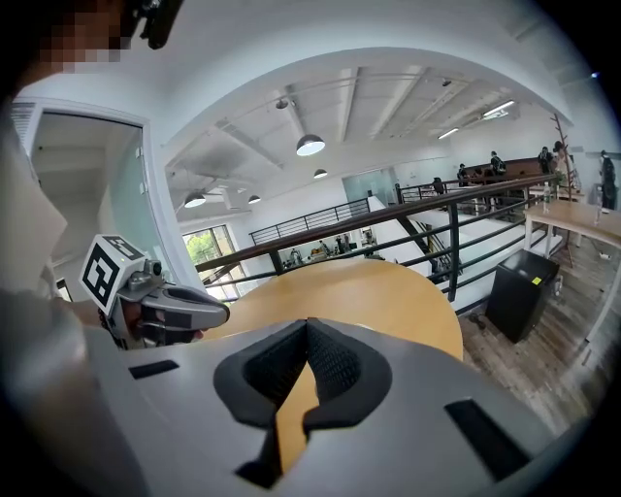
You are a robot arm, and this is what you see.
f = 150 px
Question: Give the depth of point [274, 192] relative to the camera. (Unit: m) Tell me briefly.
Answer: Roughly 6.43 m from the viewpoint.

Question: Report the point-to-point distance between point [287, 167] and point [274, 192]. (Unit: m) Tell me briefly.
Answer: About 1.29 m.

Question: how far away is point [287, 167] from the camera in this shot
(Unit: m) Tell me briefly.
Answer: Depth: 6.05 m.

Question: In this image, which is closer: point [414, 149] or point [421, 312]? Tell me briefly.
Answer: That would be point [421, 312].

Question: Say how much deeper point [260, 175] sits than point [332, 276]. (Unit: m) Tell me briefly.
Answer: Point [260, 175] sits 5.16 m further back.

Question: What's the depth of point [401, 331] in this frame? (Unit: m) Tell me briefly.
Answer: The camera is 0.33 m from point [401, 331].

